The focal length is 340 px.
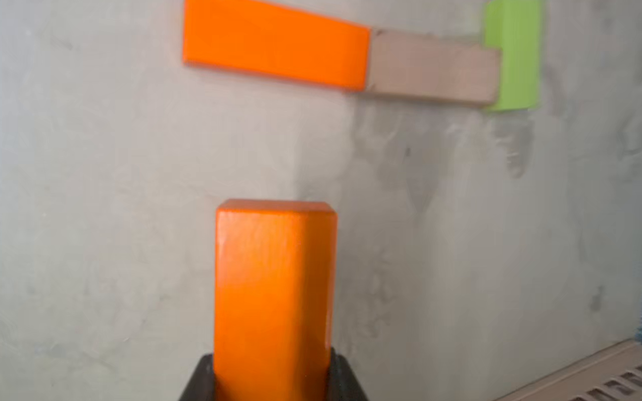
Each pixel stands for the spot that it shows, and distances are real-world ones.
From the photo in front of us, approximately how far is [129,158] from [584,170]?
32.6cm

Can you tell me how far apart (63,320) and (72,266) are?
2.4cm

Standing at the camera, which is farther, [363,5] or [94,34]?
[363,5]

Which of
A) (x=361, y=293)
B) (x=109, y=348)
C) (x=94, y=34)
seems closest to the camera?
(x=94, y=34)

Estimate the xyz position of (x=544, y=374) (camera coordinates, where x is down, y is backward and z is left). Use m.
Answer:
(0.132, -0.312, -0.179)

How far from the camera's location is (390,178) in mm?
213

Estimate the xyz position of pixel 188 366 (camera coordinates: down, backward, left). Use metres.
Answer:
(0.081, -0.171, 0.070)

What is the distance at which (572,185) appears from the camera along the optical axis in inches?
11.50

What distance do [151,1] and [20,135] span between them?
0.078 meters

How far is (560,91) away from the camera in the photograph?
27.0 centimetres

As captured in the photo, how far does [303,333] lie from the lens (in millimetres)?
85

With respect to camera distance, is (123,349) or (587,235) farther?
(587,235)

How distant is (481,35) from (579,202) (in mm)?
155

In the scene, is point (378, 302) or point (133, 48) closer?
point (133, 48)

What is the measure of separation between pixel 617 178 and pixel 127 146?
370mm

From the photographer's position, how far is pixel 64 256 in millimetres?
137

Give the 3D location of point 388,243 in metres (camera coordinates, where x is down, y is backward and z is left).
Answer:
(0.024, -0.219, -0.039)

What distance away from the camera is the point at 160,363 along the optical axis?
16.4 centimetres

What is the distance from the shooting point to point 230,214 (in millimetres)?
79

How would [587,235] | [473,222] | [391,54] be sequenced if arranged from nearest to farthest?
[391,54] < [473,222] < [587,235]

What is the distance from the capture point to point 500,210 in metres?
0.259

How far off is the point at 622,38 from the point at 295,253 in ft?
1.108

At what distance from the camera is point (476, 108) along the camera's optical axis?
0.775 feet
